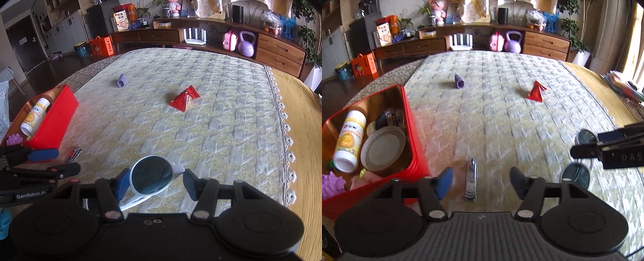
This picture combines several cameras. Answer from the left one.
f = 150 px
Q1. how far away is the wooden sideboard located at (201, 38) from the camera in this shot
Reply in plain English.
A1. Maybe 141.0 centimeters.

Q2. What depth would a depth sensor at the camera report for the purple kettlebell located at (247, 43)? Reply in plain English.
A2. Depth: 103.6 centimeters.

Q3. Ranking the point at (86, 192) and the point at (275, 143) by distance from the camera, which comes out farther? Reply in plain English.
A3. The point at (275, 143) lies farther out.

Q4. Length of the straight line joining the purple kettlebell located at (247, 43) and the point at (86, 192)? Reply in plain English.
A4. Best guess: 160.4 centimeters.

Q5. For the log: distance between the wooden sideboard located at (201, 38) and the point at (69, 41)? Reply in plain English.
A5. Just about 290.2 centimeters.

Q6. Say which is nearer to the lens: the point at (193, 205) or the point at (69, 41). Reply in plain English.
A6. The point at (193, 205) is nearer.

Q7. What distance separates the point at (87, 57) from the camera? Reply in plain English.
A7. The depth is 223.9 centimeters.

